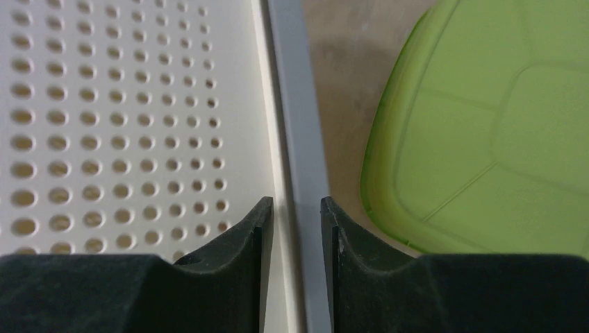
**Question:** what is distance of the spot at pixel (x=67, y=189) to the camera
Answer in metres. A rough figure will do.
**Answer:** 0.13

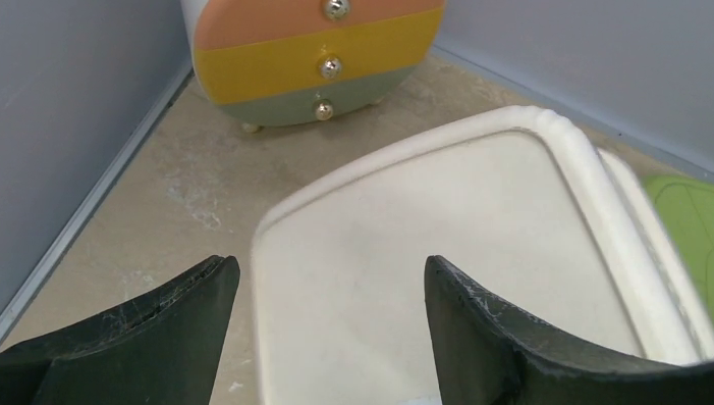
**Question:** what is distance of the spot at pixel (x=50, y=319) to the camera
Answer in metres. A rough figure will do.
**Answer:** 0.42

